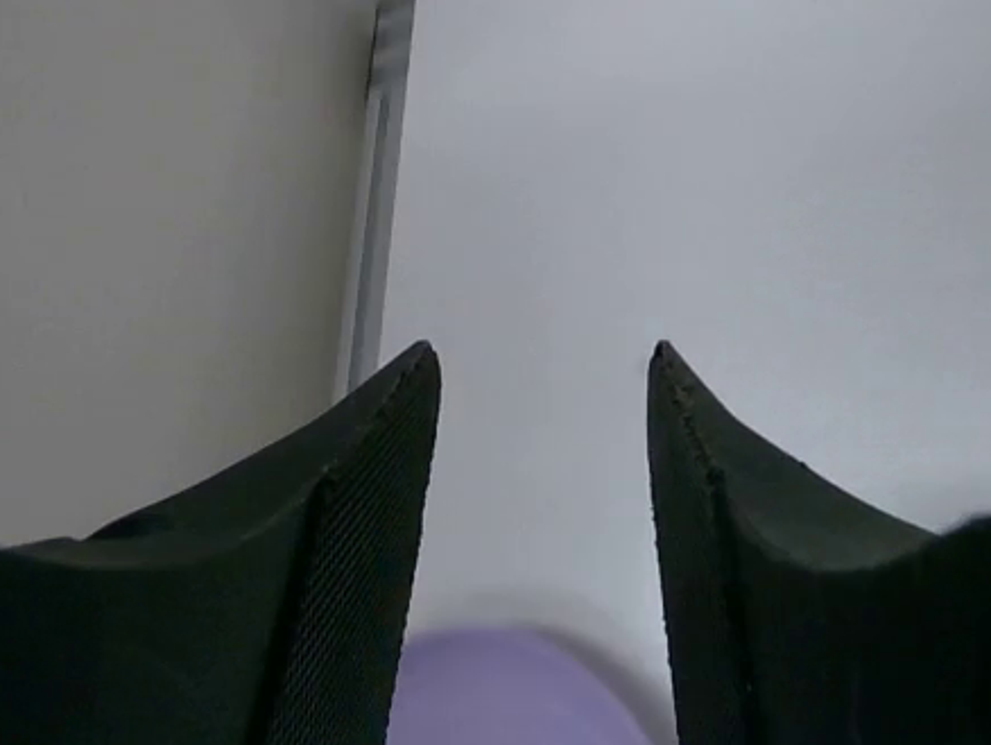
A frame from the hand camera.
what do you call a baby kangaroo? a baby kangaroo is called a joey.
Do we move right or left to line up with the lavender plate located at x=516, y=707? left
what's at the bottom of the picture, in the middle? a rounded purple thing, maybe a plate
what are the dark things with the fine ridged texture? the gripper's fingers
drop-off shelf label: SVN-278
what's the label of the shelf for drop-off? the drop-off shelf label is SVN-278.
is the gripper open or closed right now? the gripper is open.
